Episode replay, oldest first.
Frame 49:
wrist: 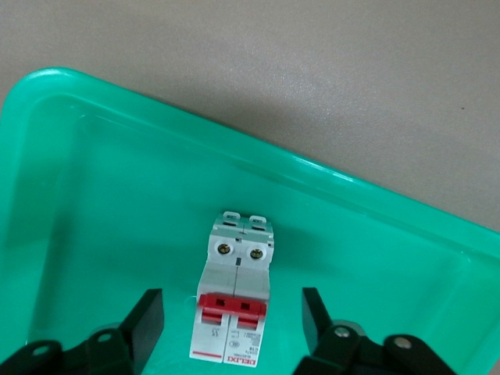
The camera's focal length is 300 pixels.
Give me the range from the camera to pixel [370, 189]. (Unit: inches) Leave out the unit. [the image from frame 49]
6.6
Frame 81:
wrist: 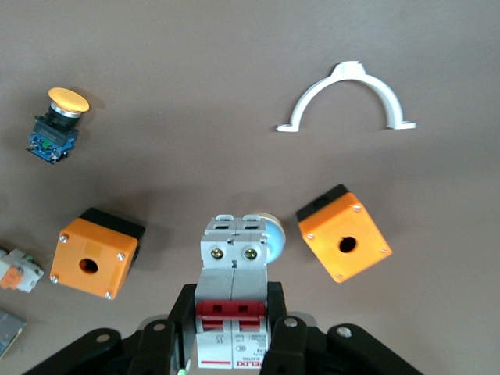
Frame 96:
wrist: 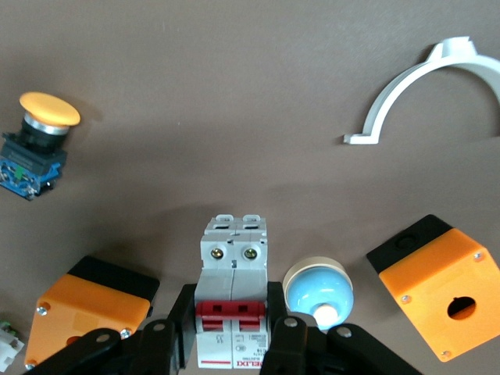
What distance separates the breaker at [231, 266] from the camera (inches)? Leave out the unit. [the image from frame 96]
6.2
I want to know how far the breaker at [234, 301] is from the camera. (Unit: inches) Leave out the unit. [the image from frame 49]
5.6
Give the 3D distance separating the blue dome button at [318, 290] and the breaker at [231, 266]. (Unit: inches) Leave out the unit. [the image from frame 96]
5.0
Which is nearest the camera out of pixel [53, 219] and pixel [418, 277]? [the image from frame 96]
pixel [418, 277]
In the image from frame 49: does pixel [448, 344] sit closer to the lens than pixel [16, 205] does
No
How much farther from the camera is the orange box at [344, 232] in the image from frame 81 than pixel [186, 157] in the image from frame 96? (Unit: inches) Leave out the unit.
2.9
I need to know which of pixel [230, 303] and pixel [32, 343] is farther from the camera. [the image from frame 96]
pixel [32, 343]
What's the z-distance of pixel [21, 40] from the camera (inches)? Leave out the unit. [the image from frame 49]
7.1
